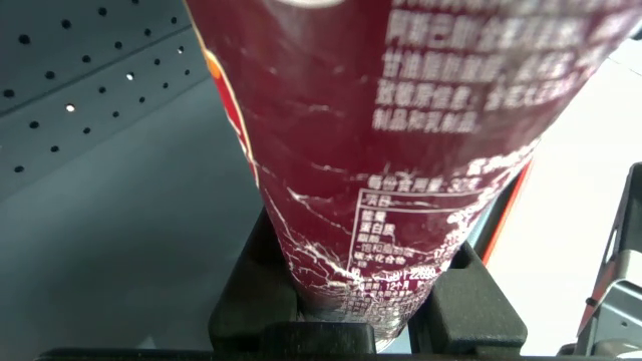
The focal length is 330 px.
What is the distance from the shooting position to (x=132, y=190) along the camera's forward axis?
0.26 metres

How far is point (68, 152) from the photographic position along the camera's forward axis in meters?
0.25

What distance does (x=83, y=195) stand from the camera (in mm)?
246

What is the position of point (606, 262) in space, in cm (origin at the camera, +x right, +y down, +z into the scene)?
(40.8, 11.0, 46.3)

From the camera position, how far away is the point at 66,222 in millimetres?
233

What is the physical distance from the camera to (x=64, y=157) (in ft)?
0.82

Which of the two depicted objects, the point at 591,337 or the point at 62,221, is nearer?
the point at 62,221

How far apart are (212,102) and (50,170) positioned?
140 mm

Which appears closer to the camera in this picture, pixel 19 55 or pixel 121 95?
pixel 19 55

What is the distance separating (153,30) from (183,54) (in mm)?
36

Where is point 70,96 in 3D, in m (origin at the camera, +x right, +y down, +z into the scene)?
(-0.178, -0.063, 0.232)

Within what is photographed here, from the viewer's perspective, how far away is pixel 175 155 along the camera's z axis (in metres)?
0.28

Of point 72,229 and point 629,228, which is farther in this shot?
point 629,228

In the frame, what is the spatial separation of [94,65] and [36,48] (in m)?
0.04

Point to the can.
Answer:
(402, 150)

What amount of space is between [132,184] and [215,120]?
0.09 m

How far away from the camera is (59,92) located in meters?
0.22

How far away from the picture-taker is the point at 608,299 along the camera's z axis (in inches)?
16.29
